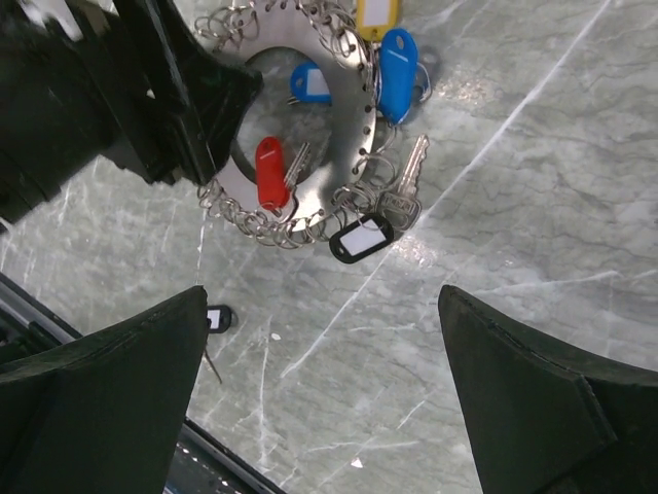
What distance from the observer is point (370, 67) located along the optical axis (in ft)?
0.711

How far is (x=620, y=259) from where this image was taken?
0.185 meters

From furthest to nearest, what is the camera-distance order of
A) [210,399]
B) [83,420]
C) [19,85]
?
[210,399]
[19,85]
[83,420]

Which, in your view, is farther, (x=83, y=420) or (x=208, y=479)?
(x=208, y=479)

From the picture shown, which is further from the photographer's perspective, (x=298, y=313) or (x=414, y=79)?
(x=298, y=313)

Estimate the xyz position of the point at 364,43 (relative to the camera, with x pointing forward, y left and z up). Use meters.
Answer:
(0.216, -0.015, 0.108)

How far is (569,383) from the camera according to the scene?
66 mm

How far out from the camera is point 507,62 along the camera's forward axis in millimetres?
190

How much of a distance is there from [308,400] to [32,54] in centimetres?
25.5

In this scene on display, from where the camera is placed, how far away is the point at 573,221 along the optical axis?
191 millimetres

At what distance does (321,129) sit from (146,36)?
0.112 m

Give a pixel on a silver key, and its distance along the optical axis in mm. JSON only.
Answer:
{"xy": [408, 185], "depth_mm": 226}

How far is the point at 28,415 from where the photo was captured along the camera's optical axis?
0.210 ft

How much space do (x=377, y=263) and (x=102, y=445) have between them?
181mm

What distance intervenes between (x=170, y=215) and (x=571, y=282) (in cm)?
28.6

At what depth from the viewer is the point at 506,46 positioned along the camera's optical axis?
0.189m

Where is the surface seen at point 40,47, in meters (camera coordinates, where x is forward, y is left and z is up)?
(0.150, 0.111, 0.074)

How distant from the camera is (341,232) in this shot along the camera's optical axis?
24.4 cm
